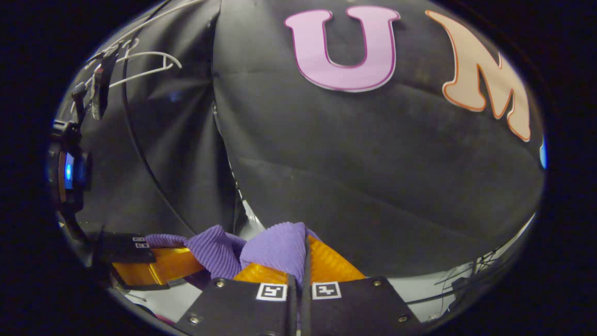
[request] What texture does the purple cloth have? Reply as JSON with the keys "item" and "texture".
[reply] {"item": "purple cloth", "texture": "ribbed"}
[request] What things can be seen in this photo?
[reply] There is a black sheet-like backdrop with big letter cutouts, a ribbed purple cloth, a gripper with orange parts and square markers, and a dark cable.
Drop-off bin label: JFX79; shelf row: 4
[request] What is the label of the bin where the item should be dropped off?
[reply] The label is JFX79.
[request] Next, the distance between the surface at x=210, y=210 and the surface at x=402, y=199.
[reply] Approximately 79.7 cm.
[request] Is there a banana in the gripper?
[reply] No, there is no banana in the gripper.
